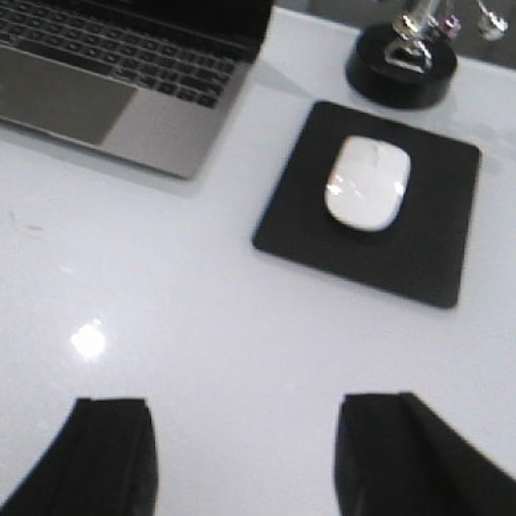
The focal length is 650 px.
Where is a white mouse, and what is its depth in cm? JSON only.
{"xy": [365, 185], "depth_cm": 52.6}
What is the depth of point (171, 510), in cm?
37.4
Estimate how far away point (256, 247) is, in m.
0.501
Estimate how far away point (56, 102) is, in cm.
56.1
